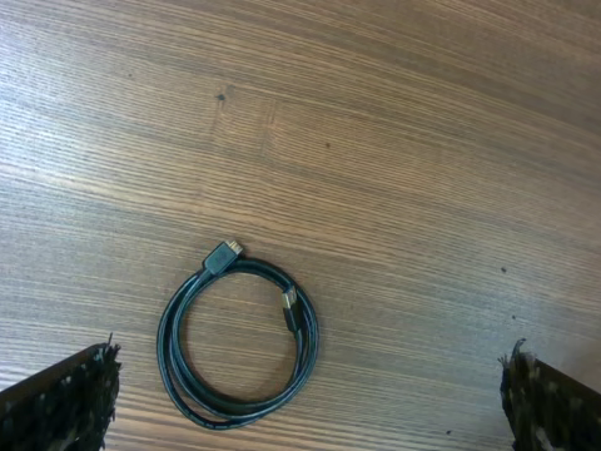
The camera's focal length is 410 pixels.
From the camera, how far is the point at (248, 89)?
11.5 inches
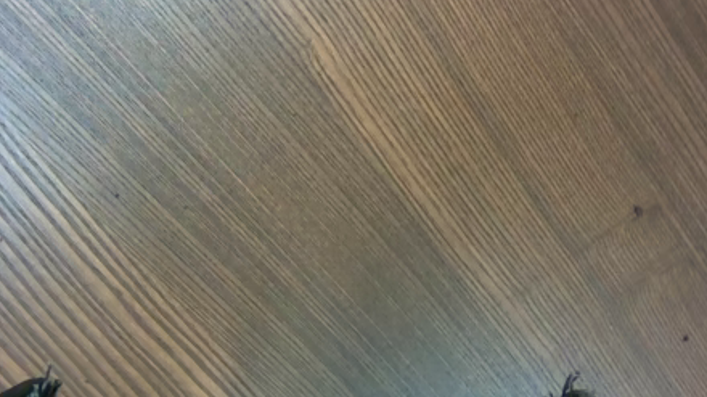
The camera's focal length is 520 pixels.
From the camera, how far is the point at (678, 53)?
10.2 inches
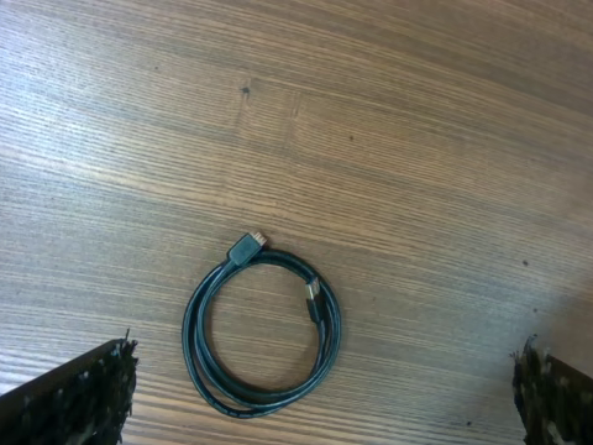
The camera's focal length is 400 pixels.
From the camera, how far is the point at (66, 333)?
11.2 inches
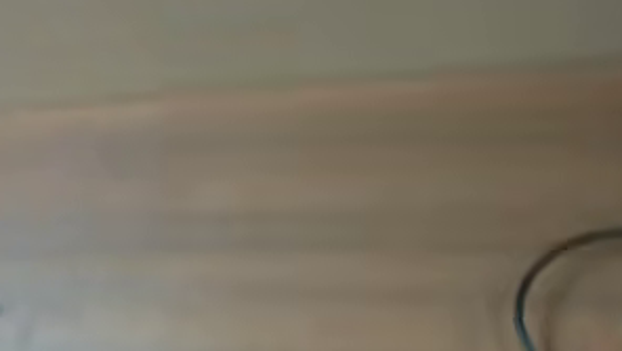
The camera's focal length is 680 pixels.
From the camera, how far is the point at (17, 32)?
29.2 inches
